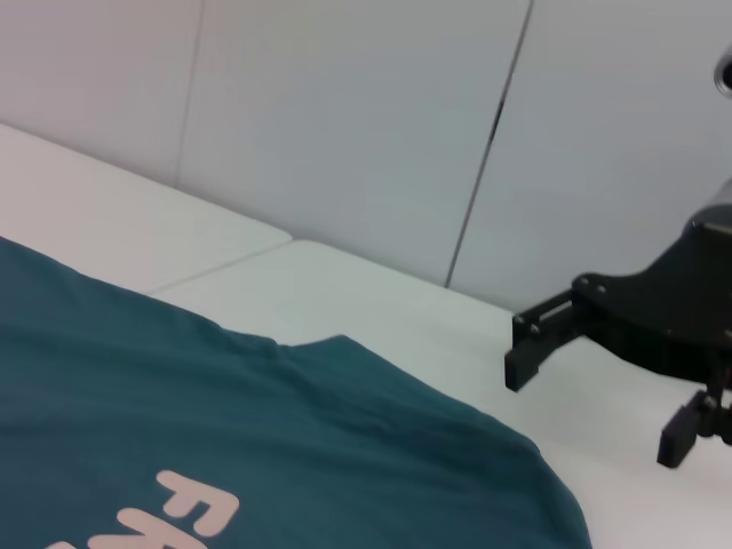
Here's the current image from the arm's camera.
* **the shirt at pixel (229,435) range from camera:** 41.3 cm
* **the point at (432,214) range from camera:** 80.4 cm
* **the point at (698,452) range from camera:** 56.7 cm
